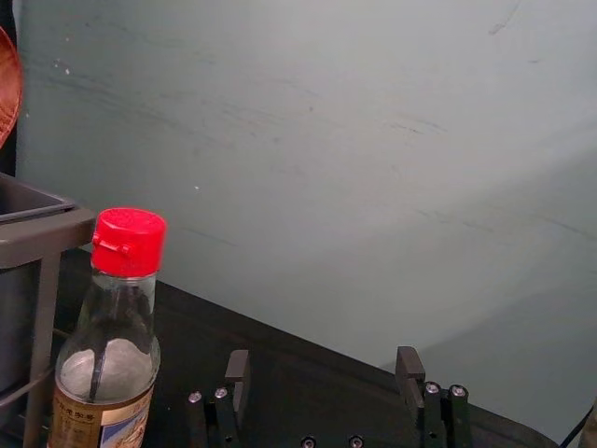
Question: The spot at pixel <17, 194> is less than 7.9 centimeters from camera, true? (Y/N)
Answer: N

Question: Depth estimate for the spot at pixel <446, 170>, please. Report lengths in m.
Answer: 0.612 meters

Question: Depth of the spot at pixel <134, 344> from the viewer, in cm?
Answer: 17.3 centimeters

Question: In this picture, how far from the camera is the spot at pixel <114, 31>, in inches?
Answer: 26.7 inches

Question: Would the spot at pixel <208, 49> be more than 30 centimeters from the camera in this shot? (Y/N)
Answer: Y

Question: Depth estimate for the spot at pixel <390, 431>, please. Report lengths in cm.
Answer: 32.4 centimeters

